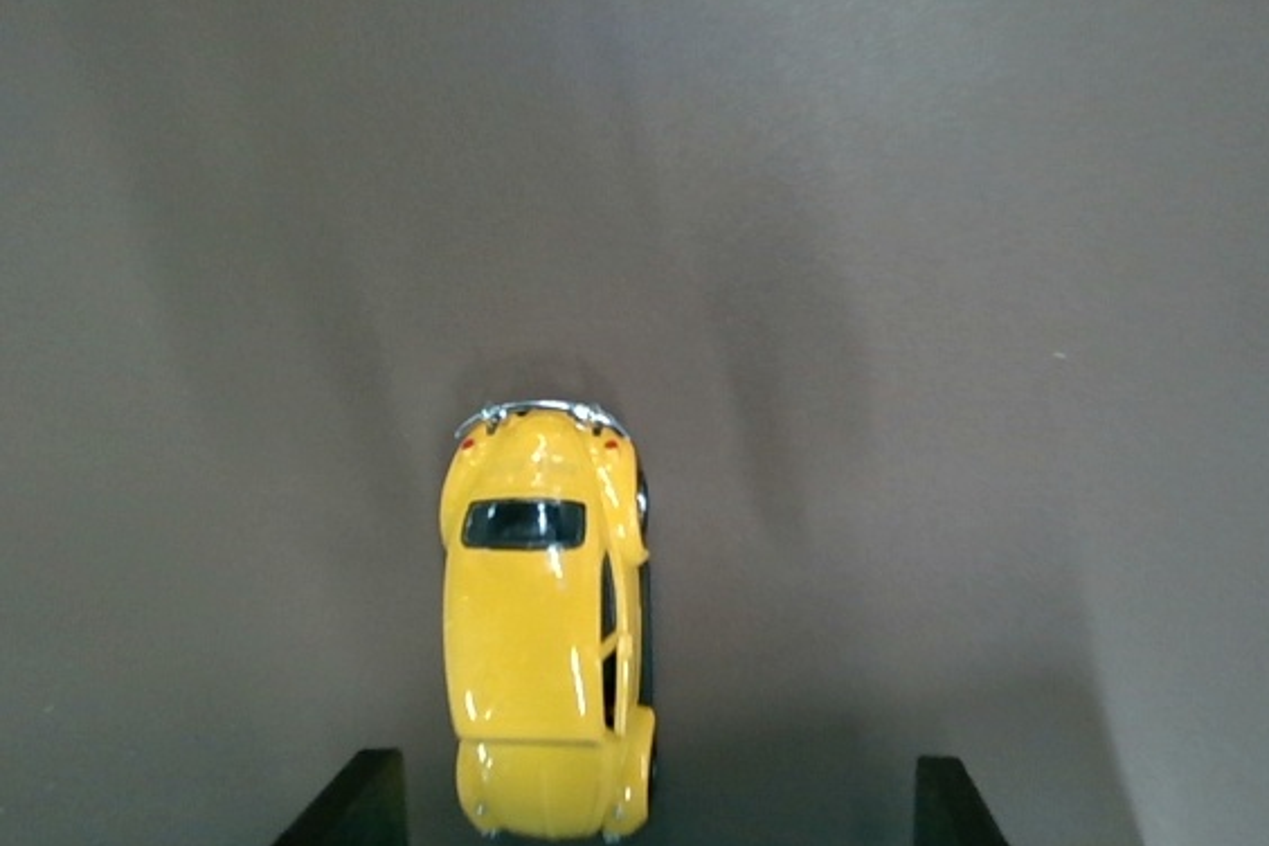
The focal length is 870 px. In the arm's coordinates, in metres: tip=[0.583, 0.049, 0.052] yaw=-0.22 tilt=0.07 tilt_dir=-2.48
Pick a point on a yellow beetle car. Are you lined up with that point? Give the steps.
Yellow beetle car: at (543, 498)
Going straight down, the gripper lands at: (691, 653)
Error right in the image ~ -0.029 m
Error up in the image ~ 0.047 m
Image right, in the arm's axes = (cos(yaw), sin(yaw)) = (cos(-0.22), sin(-0.22)) = (0.976, -0.218)
Image up, in the arm's axes = (-sin(yaw), cos(yaw)) = (0.218, 0.976)
Move = error right * image right + error up * image up = -0.029 * (0.976, -0.218) + 0.047 * (0.218, 0.976) = (-0.018, 0.052) m
Target = tip + move = (0.583, 0.049) + (-0.018, 0.052) = (0.565, 0.101) m
Length of the move = sqrt((-0.018)**2 + 0.052**2) = 0.055 m
Lined up (within 0.02 m)? 0.055 >= 0.02, so no
